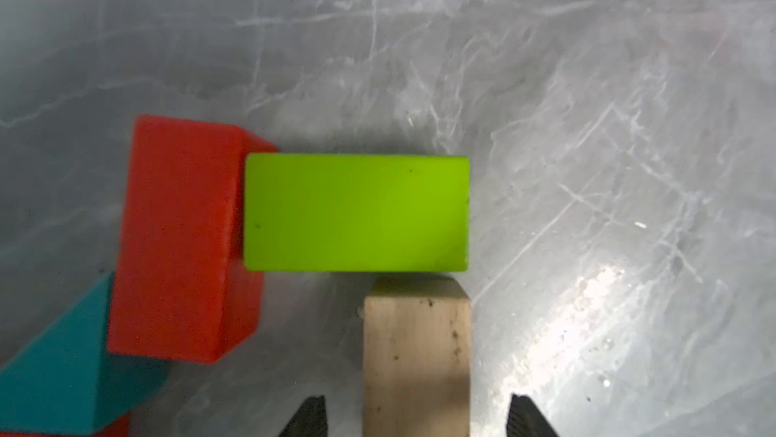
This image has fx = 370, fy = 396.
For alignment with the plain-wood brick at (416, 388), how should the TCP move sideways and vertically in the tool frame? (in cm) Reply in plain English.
I'd say 0.3 cm left and 1.0 cm up.
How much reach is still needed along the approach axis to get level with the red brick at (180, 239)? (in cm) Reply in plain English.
About 2.1 cm along the axis.
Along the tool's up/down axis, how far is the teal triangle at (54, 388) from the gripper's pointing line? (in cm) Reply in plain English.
0.4 cm up in the wrist view.
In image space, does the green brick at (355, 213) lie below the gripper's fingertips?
No.
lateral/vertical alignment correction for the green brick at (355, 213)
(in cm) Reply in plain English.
Just 2.0 cm left and 4.1 cm up.
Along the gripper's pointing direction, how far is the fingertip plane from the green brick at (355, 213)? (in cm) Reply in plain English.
Something like 2.4 cm.
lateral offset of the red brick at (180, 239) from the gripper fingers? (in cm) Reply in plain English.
About 6.5 cm left, I think.
